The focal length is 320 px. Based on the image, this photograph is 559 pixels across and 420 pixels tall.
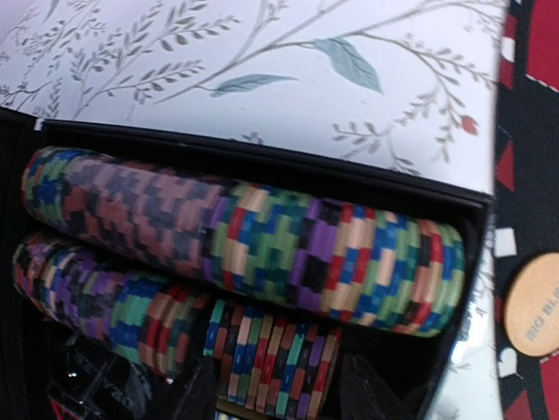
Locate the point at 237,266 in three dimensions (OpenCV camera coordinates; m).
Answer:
(-0.012, 0.017, 0.094)

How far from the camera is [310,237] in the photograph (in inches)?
3.54

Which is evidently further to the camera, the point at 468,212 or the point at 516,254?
the point at 516,254

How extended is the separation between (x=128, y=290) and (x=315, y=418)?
8.0 cm

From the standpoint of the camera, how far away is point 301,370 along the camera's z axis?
9.3 centimetres

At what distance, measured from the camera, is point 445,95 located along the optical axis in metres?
0.124

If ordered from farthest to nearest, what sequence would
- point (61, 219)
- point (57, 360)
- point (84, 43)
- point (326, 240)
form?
point (84, 43)
point (57, 360)
point (61, 219)
point (326, 240)

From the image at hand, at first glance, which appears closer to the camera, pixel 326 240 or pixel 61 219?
pixel 326 240

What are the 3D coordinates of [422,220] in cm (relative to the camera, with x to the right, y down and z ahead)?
(4.6, 0.3, 9.6)

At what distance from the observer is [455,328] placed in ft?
0.284

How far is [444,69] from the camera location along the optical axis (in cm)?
12.5

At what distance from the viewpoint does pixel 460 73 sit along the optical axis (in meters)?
0.123

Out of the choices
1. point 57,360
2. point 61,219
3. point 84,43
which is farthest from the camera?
point 84,43

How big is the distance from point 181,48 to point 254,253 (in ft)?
0.403

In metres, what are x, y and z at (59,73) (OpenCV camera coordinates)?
(-0.151, -0.093, 0.170)

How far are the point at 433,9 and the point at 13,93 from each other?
0.295 metres

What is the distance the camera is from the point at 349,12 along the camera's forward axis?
0.439ft

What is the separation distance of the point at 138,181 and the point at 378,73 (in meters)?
0.110

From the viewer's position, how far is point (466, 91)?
122 mm

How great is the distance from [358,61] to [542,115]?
3.72 inches

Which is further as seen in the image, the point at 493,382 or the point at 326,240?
the point at 493,382

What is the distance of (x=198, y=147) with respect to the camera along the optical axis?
4.29 inches

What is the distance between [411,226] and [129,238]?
3.63 inches
